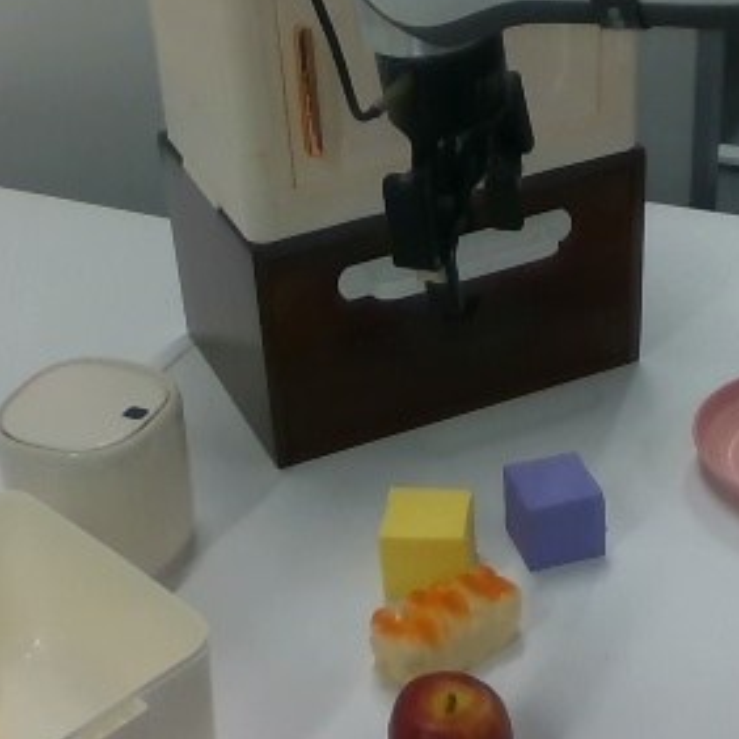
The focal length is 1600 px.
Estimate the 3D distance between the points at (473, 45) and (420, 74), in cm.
3.5
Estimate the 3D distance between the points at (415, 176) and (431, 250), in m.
0.046
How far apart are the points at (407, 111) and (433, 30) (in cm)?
16.1
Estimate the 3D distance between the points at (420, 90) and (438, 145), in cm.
3.7
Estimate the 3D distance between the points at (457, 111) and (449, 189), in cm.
5.6
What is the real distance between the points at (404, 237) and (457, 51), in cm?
11.2
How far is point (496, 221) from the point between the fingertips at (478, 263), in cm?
4.5
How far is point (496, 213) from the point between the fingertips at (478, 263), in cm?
4.5
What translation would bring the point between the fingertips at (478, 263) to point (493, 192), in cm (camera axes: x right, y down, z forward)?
1.2, -4.7, 1.6
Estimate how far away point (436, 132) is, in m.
0.923
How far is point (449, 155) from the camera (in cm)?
93.7
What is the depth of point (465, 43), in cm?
90.1
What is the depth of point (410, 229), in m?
0.930
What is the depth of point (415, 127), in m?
0.927
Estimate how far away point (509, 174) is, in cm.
102.1
